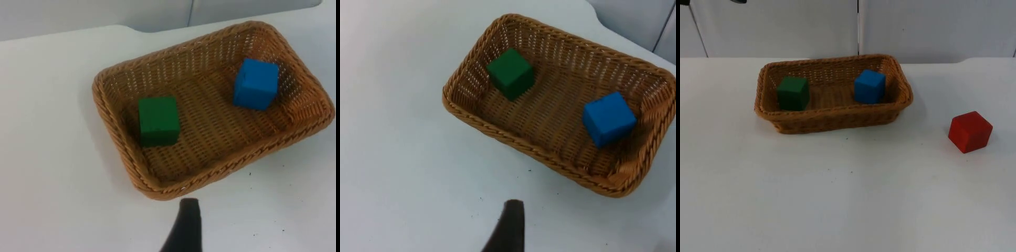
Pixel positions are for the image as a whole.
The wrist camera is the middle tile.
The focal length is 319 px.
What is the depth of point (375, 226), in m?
0.47
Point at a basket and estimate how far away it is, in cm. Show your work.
Pixel: (513, 138)
Endpoints: (472, 48), (661, 142)
Size in pixels = √((661 - 472)² + (142 - 48)²) = 211 px
Physical size ≈ 29.5 cm
Depth = focal length × physical size / size in pixels = 319 × 29.5 / 211 = 44.6 cm
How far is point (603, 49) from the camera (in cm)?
46.0
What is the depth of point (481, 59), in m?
0.50
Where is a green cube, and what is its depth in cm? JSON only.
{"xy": [509, 72], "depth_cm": 46.6}
